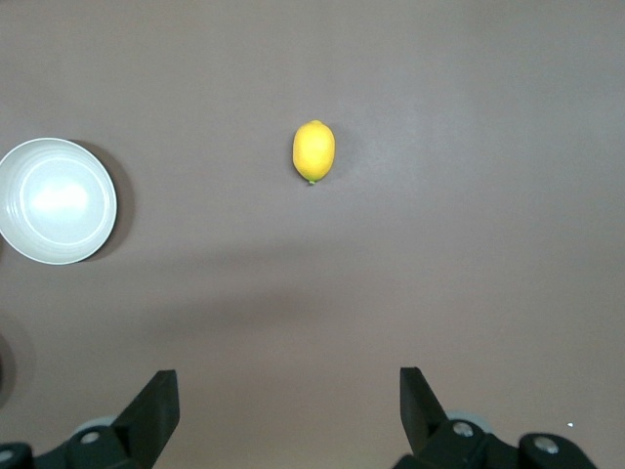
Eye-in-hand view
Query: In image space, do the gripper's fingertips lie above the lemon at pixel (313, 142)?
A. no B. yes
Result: A. no
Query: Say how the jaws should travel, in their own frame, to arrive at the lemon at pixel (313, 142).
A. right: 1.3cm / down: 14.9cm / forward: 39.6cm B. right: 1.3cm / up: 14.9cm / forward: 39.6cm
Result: B. right: 1.3cm / up: 14.9cm / forward: 39.6cm
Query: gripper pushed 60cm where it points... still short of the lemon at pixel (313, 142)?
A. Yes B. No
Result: B. No
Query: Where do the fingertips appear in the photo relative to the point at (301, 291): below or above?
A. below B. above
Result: A. below
